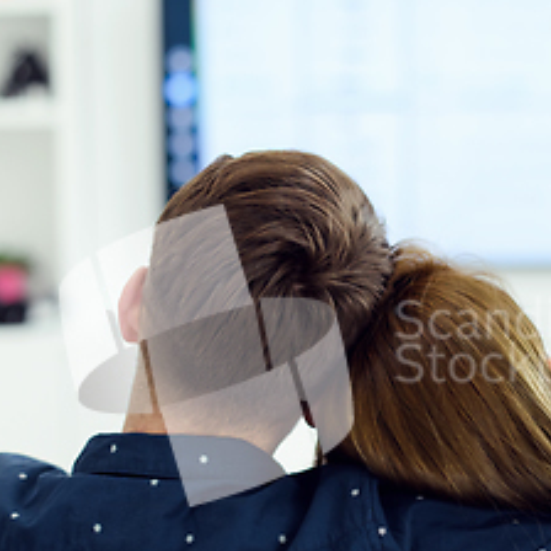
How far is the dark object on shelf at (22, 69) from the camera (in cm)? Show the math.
Edges: (22, 48), (22, 93)
Real size ≈ 14.6 cm
Size in the image = 93 − 48 = 45 px
Focal length ≈ 1030 px
Depth = focal length × real size / size in the image = 1030 × 14.6 / 45 = 334.2 cm
